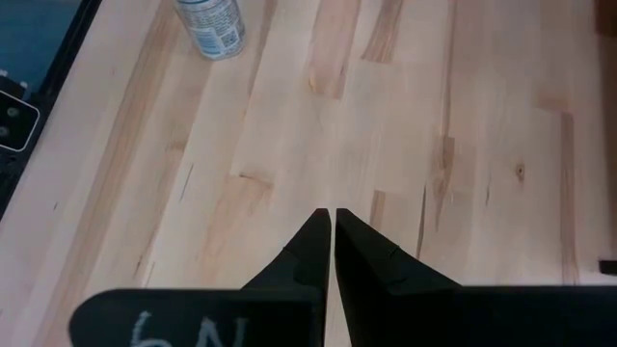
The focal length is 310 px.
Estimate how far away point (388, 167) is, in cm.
28.4
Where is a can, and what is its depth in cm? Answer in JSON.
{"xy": [210, 17], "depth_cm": 25.8}
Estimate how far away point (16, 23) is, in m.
0.330
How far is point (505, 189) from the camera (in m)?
0.277
